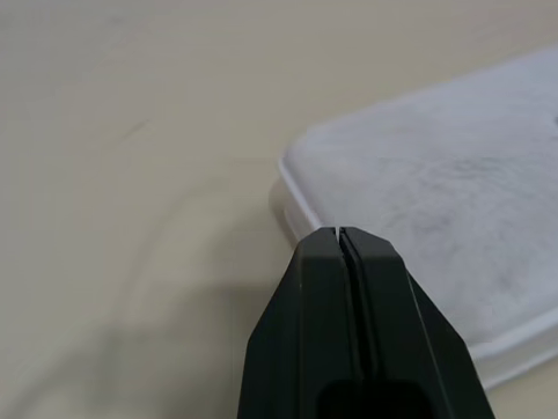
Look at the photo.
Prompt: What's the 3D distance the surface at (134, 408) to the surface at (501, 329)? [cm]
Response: 9.3 cm.

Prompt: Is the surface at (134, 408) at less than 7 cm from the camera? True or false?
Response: False.

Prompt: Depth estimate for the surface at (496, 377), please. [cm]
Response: 10.1 cm.

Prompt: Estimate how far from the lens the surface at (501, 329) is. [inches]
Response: 3.7 in.

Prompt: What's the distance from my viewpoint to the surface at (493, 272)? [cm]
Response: 10.0 cm.

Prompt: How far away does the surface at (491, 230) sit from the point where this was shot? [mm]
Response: 107 mm.

